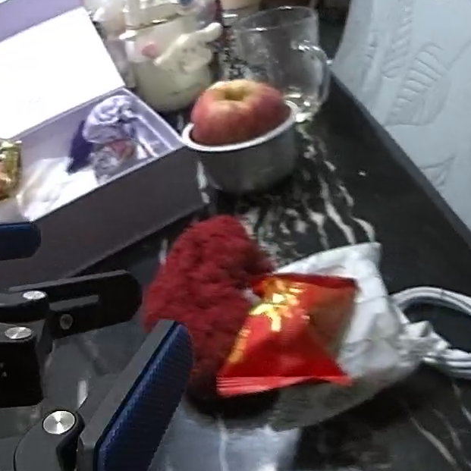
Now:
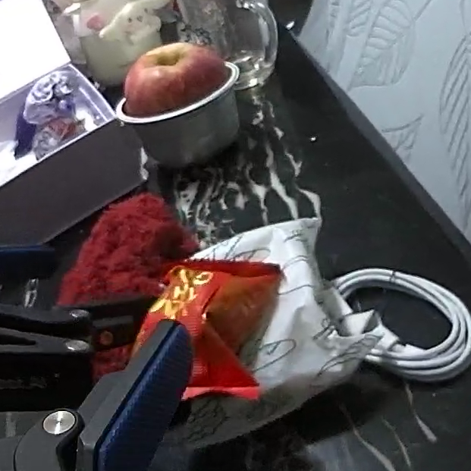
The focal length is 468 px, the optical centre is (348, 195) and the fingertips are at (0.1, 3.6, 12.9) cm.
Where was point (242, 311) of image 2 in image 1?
[331, 315]
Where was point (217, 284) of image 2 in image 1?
[311, 293]
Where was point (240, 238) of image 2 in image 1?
[318, 257]
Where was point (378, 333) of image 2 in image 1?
[433, 338]
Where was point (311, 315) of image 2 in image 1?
[385, 321]
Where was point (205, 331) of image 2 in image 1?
[306, 330]
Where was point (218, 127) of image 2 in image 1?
[278, 160]
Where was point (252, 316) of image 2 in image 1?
[337, 320]
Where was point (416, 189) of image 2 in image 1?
[455, 221]
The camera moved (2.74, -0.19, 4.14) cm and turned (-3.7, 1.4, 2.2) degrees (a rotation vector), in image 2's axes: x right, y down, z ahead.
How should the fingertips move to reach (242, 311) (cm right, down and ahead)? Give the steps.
Match in image 1: (331, 315)
Lens distortion: small
Without the rotation = (331, 315) rotated by (3.7, -1.4, -2.2) degrees = (324, 284)
Parallax in x = 324 - 242 = 82 px
Pixels from centre = 324 - 348 = -24 px
Depth = (focal length * move right - pixels from centre * move ahead) / parallax = (468 * 2.74 - (-24) * 4.14) / 82 = (1282.32 - (-99.36)) / 82 = 1381.68 / 82 = 16.8 cm
Right of the camera ≈ -4.0 cm
Down from the camera ≈ 4.3 cm
Offset = (right, down, depth) - fingertips = (-4.0, 4.3, 16.8) - (0.1, 3.6, 12.9) = (-4.1, 0.7, 3.9) cm
Between the fingers? no
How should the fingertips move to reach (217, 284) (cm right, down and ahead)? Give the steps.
Match in image 1: (311, 293)
Lens distortion: small
Without the rotation = (311, 293) rotated by (3.7, -1.4, -2.2) degrees = (303, 264)
Parallax in x = 303 - 217 = 86 px
Pixels from centre = 303 - 348 = -45 px
Depth = (focal length * move right - pixels from centre * move ahead) / parallax = (468 * 2.74 - (-45) * 4.14) / 86 = (1282.32 - (-186.3)) / 86 = 1468.62 / 86 = 17.1 cm
Right of the camera ≈ -5.0 cm
Down from the camera ≈ 3.4 cm
Offset = (right, down, depth) - fingertips = (-5.0, 3.4, 17.1) - (0.1, 3.6, 12.9) = (-5.1, -0.2, 4.2) cm
Between the fingers? no
